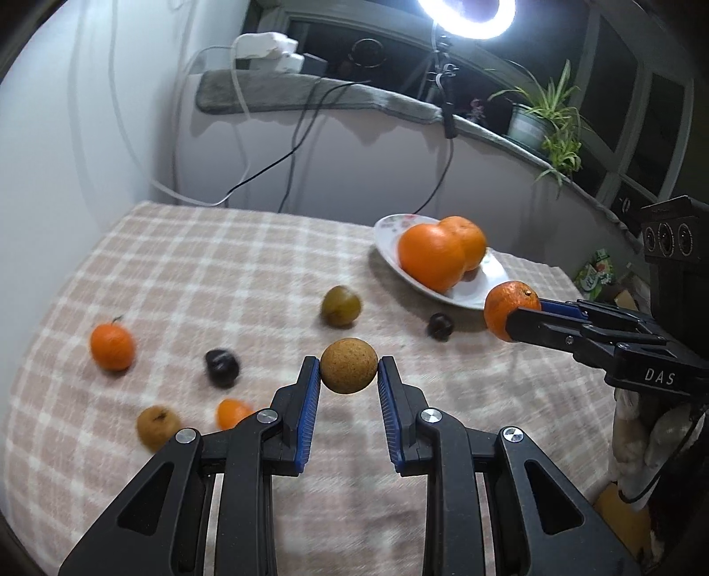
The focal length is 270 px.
- Range to the small orange fruit at 513,294?
A. 33.8 cm
B. 21.6 cm
C. 13.8 cm
D. 8.8 cm
- C
- Would you mind estimating how wide the small brown round fruit at 348,363 is?
A. 2.4 cm
B. 5.0 cm
- A
- Depth of the small brown round fruit at 348,363 from the viewer?
A. 11.1 cm
B. 6.0 cm
C. 3.3 cm
- A
